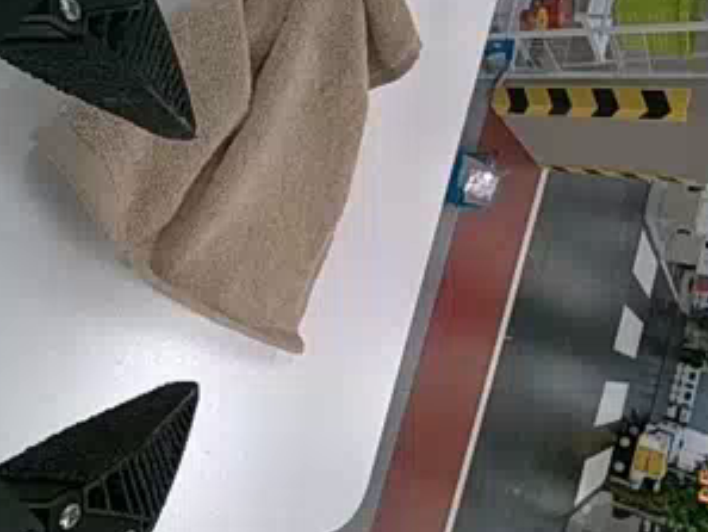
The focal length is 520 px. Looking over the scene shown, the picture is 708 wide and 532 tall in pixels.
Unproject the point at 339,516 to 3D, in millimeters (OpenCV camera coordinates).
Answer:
(-13, 237, 495)

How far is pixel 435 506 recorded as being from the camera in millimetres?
2646

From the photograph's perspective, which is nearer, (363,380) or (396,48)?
(396,48)

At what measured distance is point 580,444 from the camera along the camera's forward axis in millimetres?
5420

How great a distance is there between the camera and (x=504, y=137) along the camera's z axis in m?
2.452

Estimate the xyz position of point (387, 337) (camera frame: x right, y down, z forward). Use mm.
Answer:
(33, 69, 504)

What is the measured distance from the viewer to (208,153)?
0.941 feet

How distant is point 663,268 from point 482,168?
289.47 inches

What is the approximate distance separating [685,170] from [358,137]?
251.3 centimetres

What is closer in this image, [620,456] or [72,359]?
[72,359]

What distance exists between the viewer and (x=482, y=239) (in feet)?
8.130

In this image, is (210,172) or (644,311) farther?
(644,311)

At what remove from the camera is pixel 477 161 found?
2.062 metres

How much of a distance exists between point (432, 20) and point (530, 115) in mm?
1940

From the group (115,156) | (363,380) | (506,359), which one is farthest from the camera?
(506,359)

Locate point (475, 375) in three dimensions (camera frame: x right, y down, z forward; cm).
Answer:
(65.3, 58.6, 273.4)

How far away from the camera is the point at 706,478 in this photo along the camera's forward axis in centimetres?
747.5

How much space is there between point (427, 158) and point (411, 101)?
6.1cm

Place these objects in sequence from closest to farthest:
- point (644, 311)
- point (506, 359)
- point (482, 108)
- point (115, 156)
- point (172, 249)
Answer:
point (115, 156) < point (172, 249) < point (482, 108) < point (506, 359) < point (644, 311)

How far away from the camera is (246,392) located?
0.378 m

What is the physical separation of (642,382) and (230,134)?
9881 mm

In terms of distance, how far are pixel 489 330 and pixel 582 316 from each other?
2066 mm

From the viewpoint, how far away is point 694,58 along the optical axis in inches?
53.81
